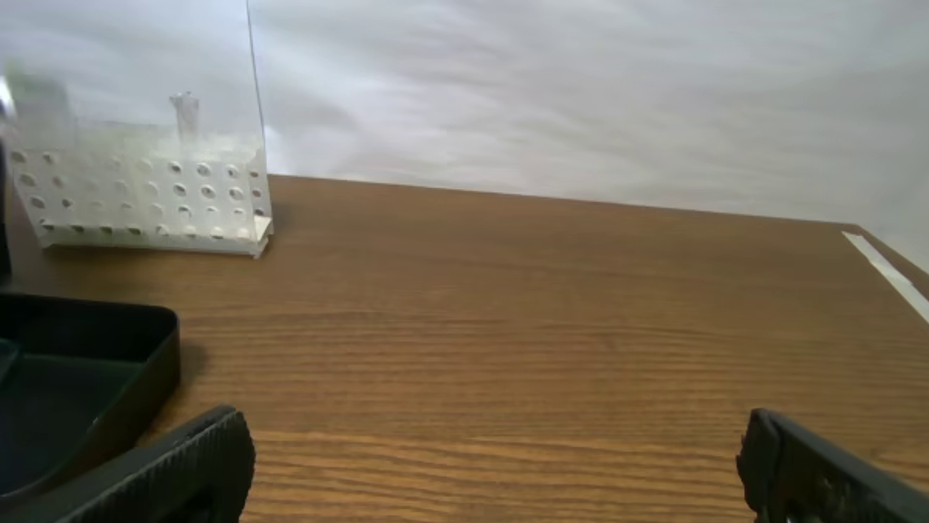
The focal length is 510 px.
In gripper-forward terms, how far away is the black tray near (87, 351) from the tips? Use inches. Use a full sentence.

Looking down the gripper's axis, the fingertips are behind the black tray by 6 inches.

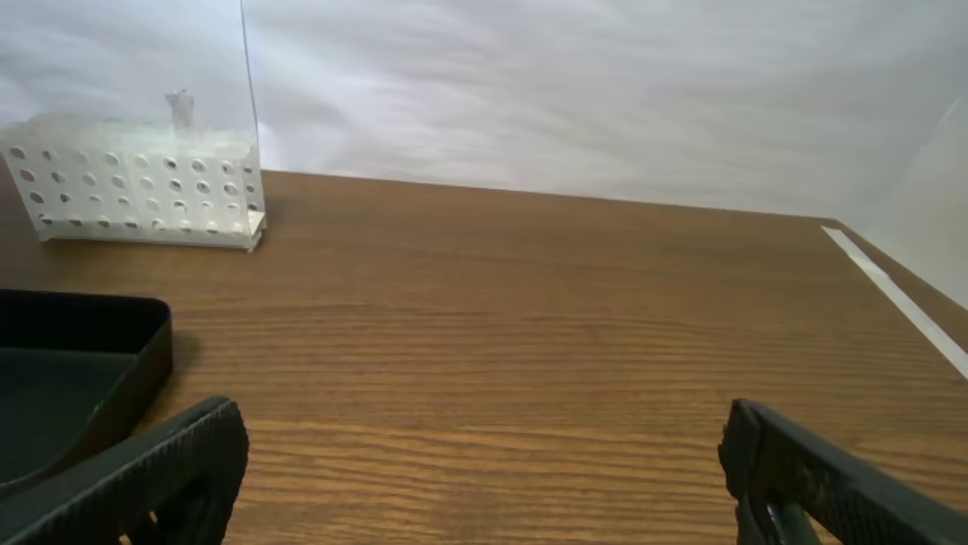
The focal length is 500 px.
In gripper-forward terms, how far away is the black tray near (85, 342) from the tips? Use inches. Use a full sentence.

Looking down the gripper's axis, the fingertips are behind the black tray near (85, 342) by 6 inches.

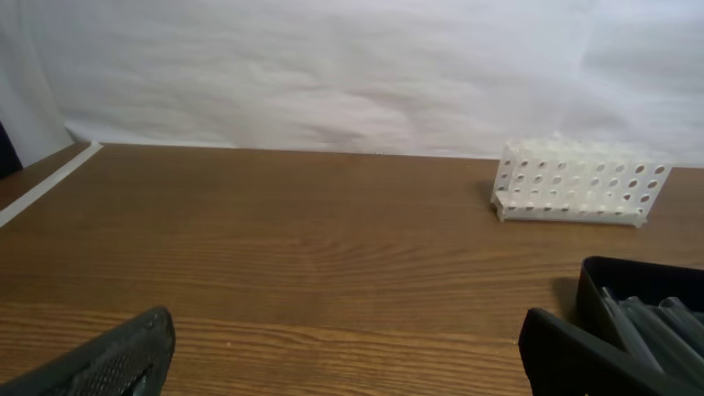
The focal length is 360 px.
In gripper-forward terms, how far away is the white perforated rack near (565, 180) from the tips? Use inches. Use a full sentence.

Looking down the gripper's axis, the fingertips are behind the white perforated rack by 13 inches.

